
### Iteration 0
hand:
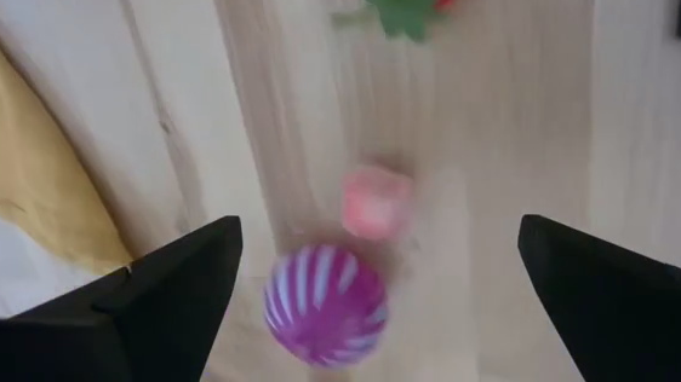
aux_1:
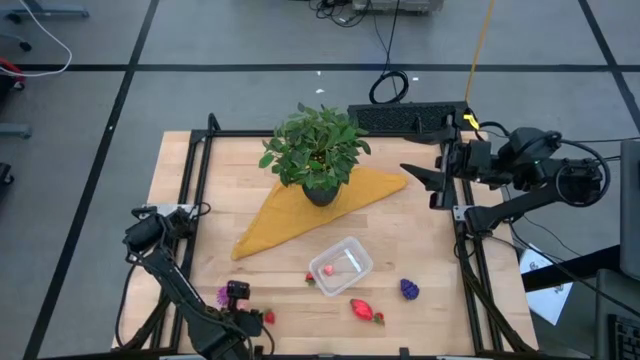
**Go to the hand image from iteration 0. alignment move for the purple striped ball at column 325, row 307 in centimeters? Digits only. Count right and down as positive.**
(-1.9, 5.0)

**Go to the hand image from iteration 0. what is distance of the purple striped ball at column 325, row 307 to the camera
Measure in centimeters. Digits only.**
15.5


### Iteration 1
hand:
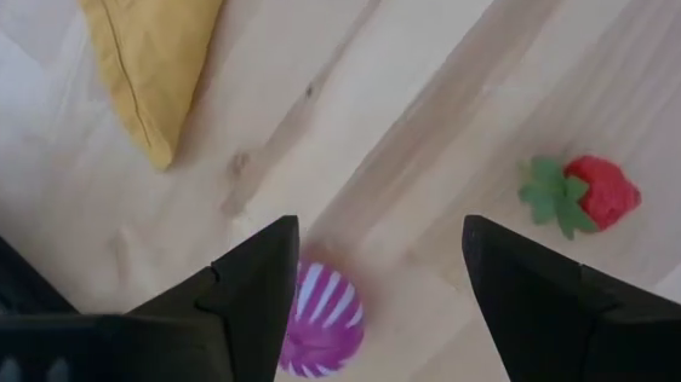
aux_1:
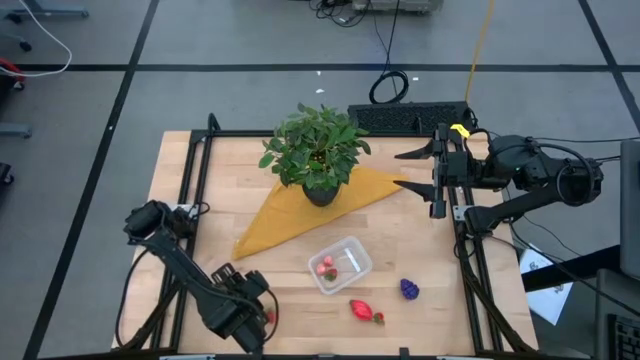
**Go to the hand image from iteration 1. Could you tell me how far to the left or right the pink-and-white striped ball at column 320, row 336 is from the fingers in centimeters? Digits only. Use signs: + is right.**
-2.3

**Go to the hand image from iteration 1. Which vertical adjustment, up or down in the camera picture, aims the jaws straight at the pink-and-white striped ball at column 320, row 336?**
down

